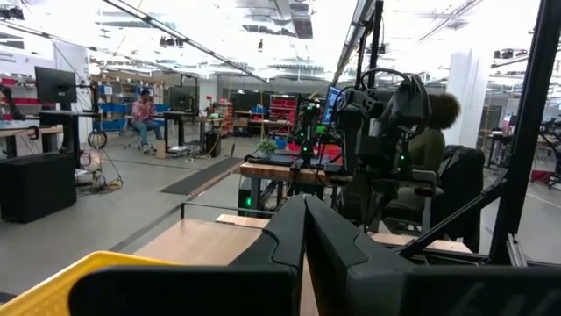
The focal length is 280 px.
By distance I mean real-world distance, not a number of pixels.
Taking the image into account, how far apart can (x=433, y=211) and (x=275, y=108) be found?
4100 millimetres

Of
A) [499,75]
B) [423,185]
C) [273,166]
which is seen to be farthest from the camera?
[499,75]

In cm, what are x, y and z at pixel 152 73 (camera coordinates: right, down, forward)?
(-260.2, -173.8, 564.2)

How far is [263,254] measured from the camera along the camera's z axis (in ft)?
0.204

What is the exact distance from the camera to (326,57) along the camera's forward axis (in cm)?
534.8

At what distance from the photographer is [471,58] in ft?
14.266

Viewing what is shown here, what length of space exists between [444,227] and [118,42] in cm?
615.0

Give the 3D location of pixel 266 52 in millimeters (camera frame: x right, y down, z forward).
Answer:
(-308, -2051, 5383)

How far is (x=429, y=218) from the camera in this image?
1.876 meters

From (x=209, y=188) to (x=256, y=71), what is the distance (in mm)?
2664

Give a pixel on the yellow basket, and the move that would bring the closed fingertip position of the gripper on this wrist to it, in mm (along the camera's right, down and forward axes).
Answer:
[53,281], offset (-191, 76, 112)

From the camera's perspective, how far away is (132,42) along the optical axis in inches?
209.29

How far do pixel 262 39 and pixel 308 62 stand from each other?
0.980 m

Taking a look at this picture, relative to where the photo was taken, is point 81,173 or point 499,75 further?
point 499,75

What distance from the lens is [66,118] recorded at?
359.7 cm

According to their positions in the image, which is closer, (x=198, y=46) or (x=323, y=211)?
(x=323, y=211)

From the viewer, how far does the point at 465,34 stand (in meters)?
4.371

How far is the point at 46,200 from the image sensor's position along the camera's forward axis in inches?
112.60
